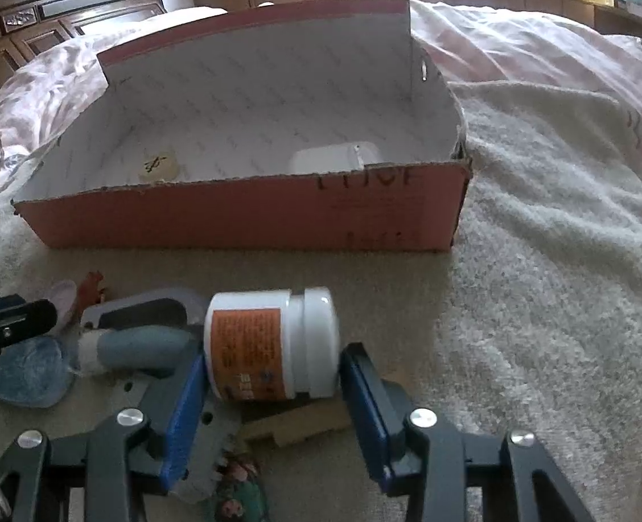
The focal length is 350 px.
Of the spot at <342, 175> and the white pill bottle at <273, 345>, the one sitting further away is the spot at <342, 175>.
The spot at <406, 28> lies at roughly 209 millimeters from the camera.
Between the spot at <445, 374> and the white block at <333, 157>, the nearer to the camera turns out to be the spot at <445, 374>.
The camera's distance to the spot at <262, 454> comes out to 116 millimeters.
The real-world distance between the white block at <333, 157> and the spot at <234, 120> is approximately 130 millimeters.
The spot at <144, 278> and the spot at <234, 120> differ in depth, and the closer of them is the spot at <144, 278>.
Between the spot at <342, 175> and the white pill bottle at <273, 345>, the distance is 70 millimeters.
